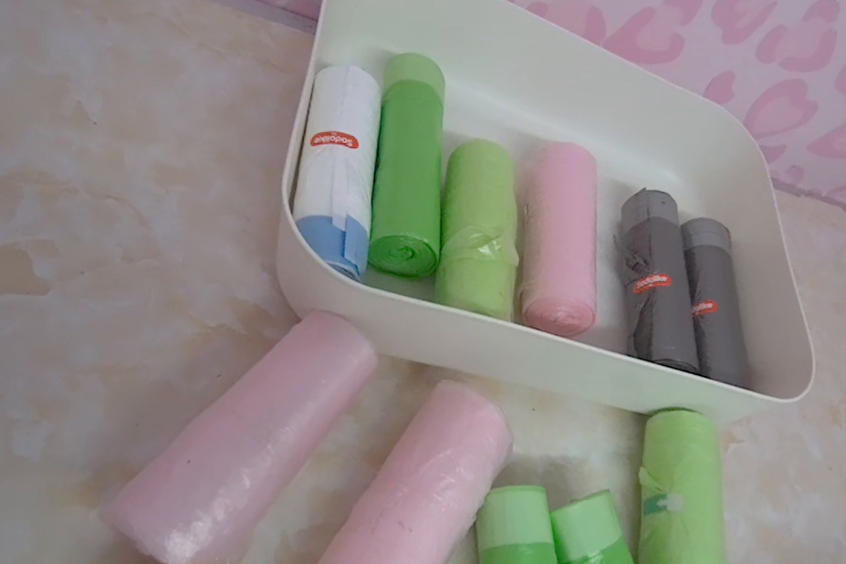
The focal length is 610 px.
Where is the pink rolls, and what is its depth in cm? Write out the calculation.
Pixel: (402, 521)
Edge pixels: (362, 495), (452, 551)
Size in the image = sqrt((452 - 362)^2 + (551 - 495)^2) = 106 px
Physical size ≈ 4.9 cm
Depth = focal length * physical size / size in the image = 610 * 4.9 / 106 = 28.2 cm
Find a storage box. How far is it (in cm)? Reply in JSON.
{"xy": [557, 88], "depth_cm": 48.8}
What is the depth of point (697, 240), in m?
0.487
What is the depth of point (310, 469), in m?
0.319
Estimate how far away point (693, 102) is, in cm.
50.4
